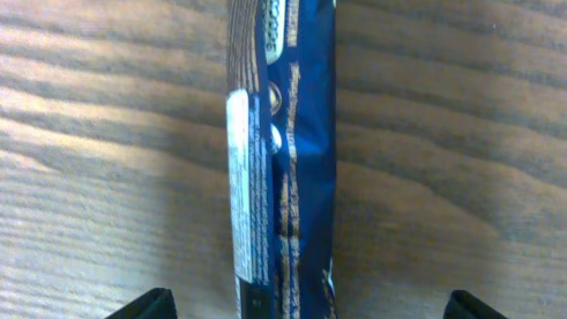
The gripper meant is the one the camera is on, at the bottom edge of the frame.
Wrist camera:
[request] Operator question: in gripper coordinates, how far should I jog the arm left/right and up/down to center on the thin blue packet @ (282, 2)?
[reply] 4 mm to the left, then 71 mm up
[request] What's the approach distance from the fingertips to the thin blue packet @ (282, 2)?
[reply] 17 mm
